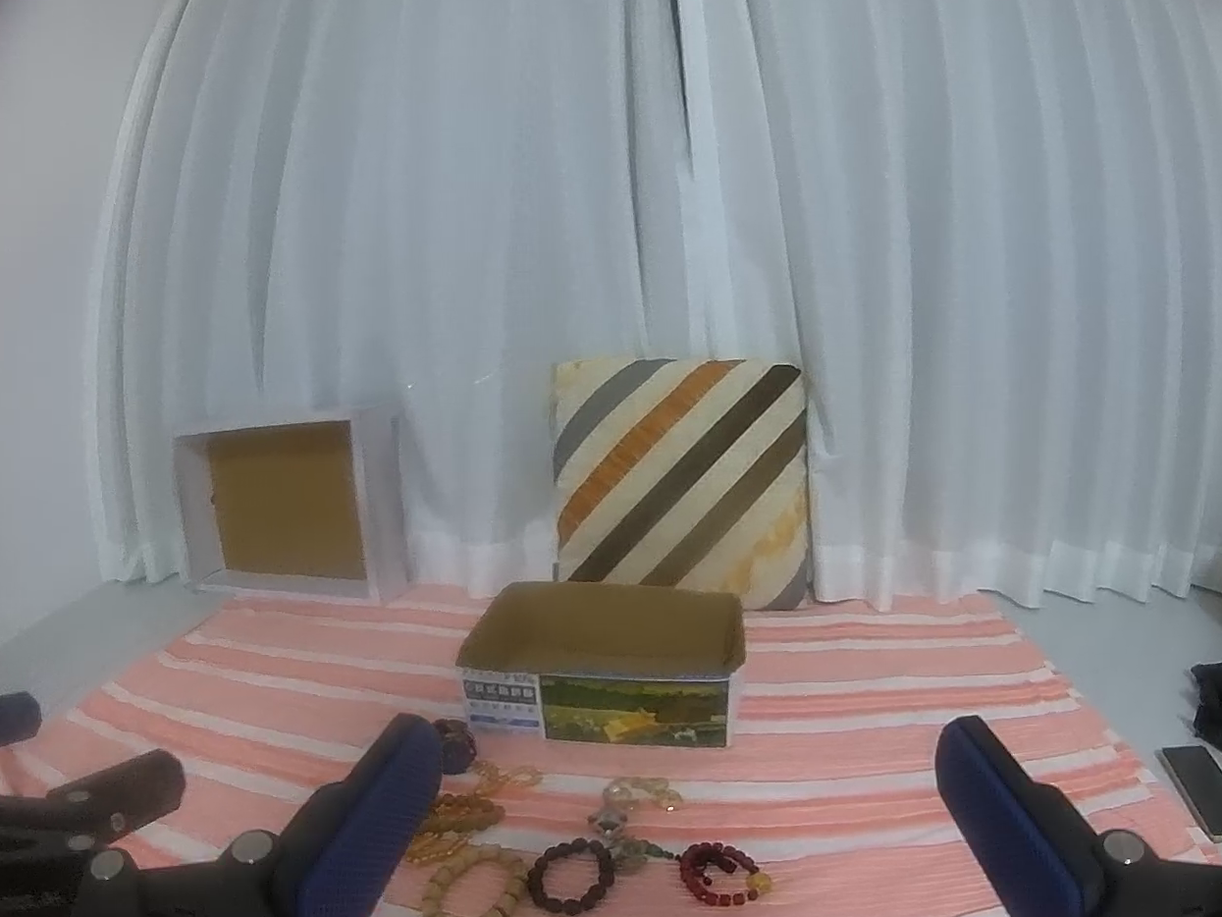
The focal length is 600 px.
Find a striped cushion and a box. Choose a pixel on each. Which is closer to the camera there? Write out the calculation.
Striped cushion: at (677, 459), depth ≈ 86.7 cm
Box: at (650, 681), depth ≈ 54.7 cm
Comparison: 54.7 < 86.7
Answer: box
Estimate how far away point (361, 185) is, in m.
0.772
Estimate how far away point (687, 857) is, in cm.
41.7
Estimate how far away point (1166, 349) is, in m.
0.793
